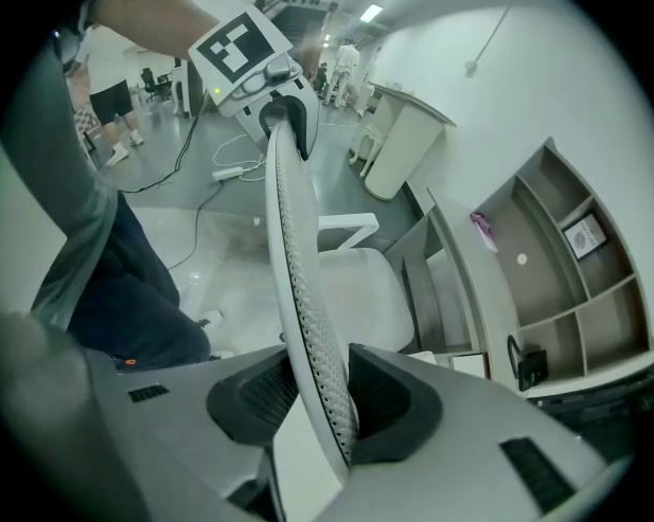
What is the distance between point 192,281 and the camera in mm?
795

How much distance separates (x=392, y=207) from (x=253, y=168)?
3.715 feet

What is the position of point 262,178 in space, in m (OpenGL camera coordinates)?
(-0.446, 0.573, -0.989)

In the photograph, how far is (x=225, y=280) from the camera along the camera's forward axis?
868mm

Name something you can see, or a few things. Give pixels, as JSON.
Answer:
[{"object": "seat", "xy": [358, 291]}]

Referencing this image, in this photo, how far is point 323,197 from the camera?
1.085m

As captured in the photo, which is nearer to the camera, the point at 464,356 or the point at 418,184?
the point at 464,356

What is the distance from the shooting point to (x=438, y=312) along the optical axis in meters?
0.819

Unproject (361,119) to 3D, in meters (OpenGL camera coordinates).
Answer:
(0.361, 1.484, -1.325)

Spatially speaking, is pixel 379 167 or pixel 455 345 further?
pixel 379 167

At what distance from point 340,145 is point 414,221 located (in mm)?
1249

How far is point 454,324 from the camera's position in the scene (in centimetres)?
75.5

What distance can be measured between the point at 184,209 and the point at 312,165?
40.24 inches

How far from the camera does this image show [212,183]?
2.827ft

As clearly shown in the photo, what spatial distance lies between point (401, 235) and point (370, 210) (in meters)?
0.297

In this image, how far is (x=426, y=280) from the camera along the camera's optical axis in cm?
92.2

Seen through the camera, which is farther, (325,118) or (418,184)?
(325,118)

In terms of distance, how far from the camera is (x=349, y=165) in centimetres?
142.2
